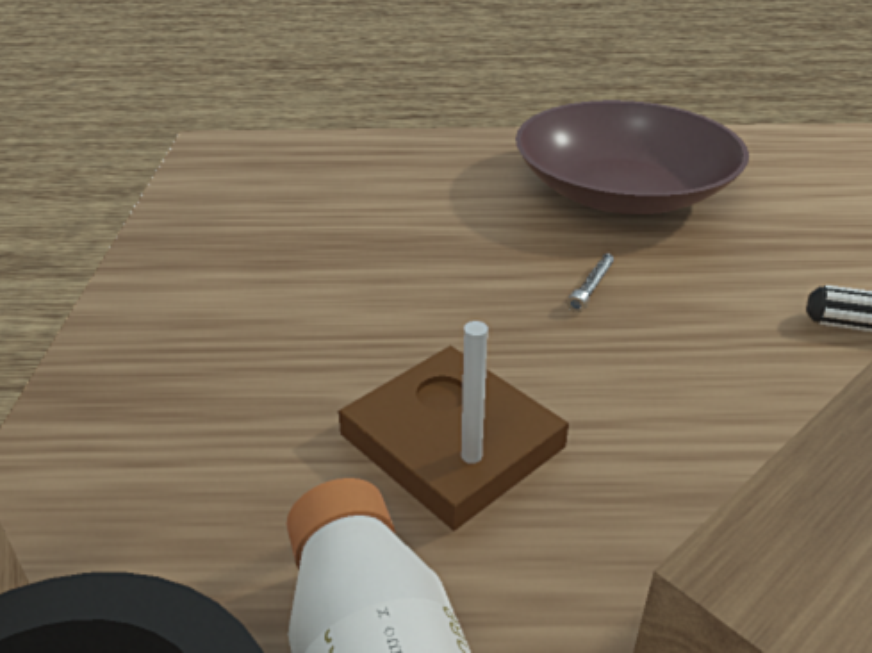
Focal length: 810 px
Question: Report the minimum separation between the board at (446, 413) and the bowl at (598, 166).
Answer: 13 centimeters

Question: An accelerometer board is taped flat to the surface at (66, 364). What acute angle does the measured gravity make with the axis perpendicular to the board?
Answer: 0 degrees

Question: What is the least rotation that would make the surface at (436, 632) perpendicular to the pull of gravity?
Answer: 34 degrees

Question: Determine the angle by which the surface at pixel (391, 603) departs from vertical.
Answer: 80 degrees

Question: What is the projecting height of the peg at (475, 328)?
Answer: 5 centimeters

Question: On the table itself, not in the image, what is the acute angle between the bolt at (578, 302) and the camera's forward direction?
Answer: 29 degrees

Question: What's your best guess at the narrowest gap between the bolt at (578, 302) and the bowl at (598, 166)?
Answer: 3 centimeters

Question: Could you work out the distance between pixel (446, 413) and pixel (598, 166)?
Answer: 24 centimeters

